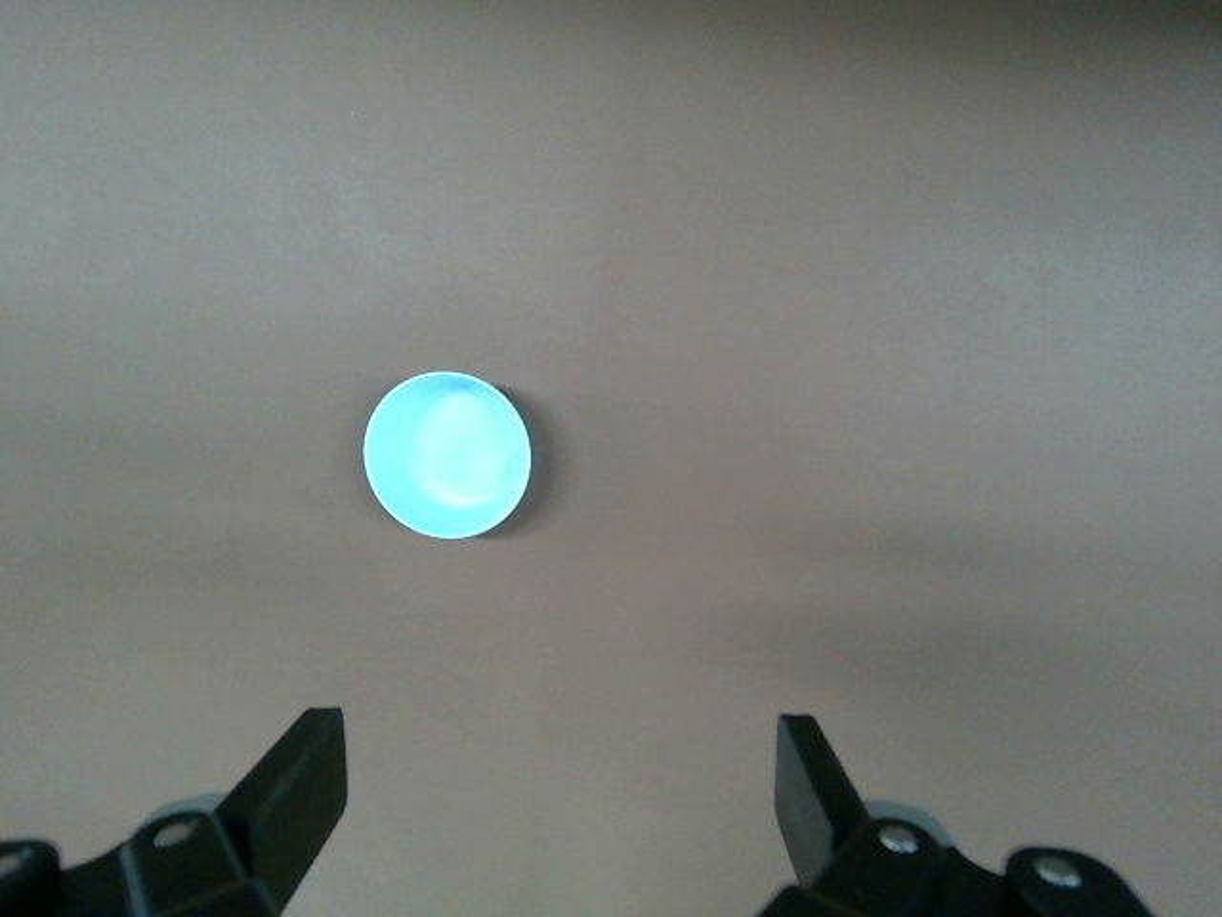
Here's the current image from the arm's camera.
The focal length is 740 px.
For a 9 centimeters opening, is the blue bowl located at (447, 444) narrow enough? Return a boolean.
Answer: False
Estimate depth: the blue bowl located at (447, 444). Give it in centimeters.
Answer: Approx. 55.8 centimeters.
